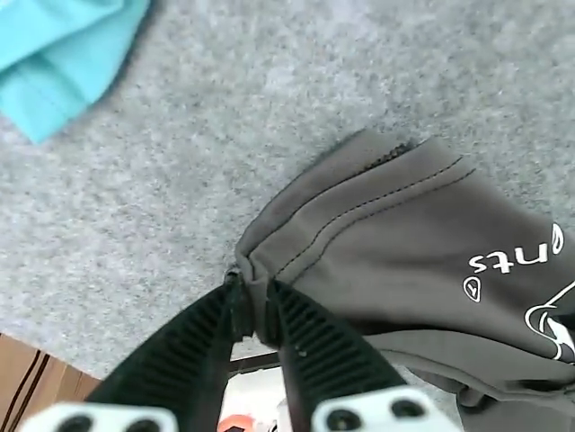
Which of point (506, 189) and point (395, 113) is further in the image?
point (506, 189)

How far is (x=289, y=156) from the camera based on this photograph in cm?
15.6

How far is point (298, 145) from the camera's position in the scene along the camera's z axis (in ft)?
0.50

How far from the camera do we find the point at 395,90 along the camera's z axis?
14.2 centimetres

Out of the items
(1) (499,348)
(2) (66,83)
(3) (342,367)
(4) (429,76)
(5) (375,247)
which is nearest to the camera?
(3) (342,367)

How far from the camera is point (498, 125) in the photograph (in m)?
0.15

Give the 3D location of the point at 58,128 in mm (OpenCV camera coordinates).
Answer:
(-65, -25, 122)

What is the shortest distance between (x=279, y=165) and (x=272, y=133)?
0.01 m

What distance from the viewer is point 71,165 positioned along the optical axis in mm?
151

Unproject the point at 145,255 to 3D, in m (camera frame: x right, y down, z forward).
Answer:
(-0.059, 0.019, 0.183)

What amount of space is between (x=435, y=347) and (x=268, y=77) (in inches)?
5.66

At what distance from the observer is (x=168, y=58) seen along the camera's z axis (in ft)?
0.42

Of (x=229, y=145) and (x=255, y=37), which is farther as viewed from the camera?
(x=229, y=145)

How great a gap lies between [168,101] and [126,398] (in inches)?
3.73

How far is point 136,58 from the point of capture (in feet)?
0.42

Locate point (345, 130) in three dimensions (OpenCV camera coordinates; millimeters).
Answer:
(25, -30, 150)

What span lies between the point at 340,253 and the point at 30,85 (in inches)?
4.70

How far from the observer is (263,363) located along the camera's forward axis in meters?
0.25

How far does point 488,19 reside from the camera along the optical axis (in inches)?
5.09

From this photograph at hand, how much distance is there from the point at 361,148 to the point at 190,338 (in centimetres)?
9.0

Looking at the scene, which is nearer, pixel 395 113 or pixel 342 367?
pixel 342 367

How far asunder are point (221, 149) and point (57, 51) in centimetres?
5.9

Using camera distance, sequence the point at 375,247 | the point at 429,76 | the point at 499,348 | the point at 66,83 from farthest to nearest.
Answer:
the point at 499,348, the point at 375,247, the point at 429,76, the point at 66,83
